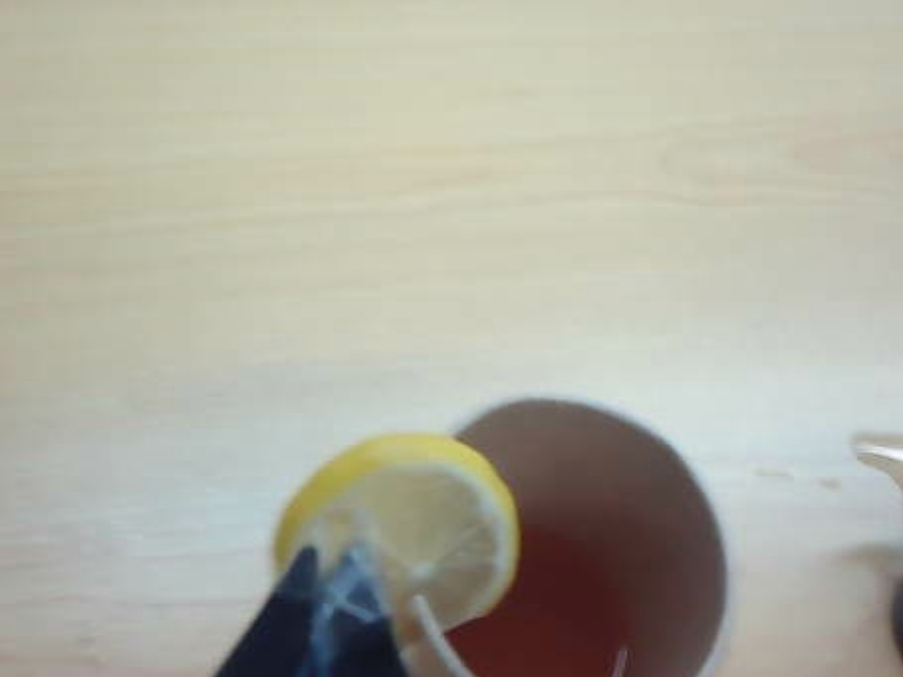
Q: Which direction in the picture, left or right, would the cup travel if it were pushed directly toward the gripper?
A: Left.
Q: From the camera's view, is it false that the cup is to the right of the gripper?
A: No.
